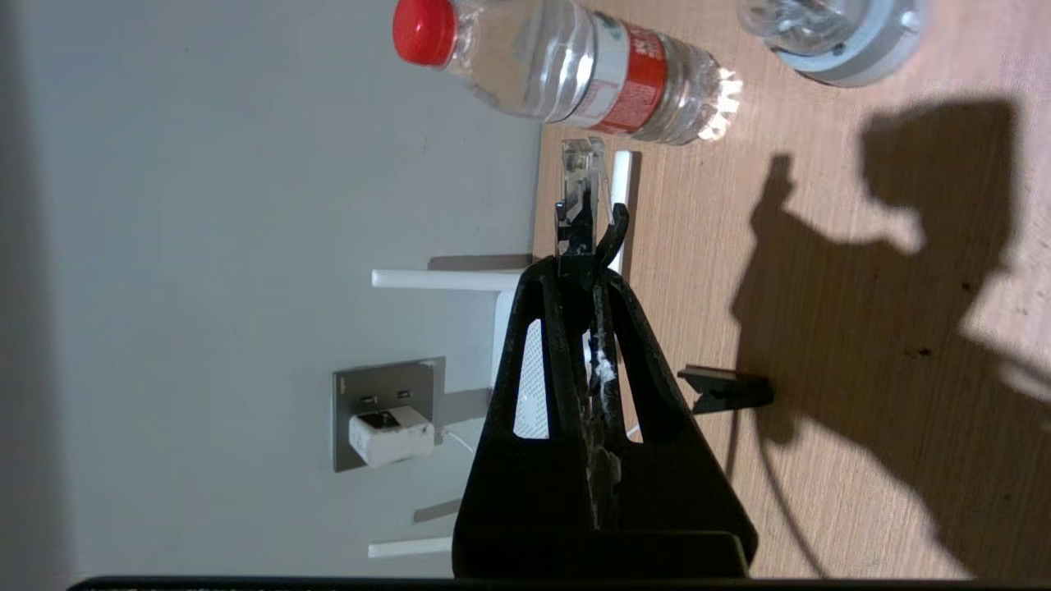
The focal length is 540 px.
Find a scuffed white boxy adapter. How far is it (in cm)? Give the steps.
Location: (388, 433)
Endpoints: (350, 444), (434, 427)
Span in pixels = sqrt((434 - 350)^2 + (444 - 427)^2) = 86 px
Real span: about 7.2 cm
Distance = focal length * real span / span in pixels = 540 * 7.2 / 86 = 45.2 cm
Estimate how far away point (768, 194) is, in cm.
35.3
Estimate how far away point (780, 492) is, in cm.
36.0
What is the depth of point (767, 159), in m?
0.35
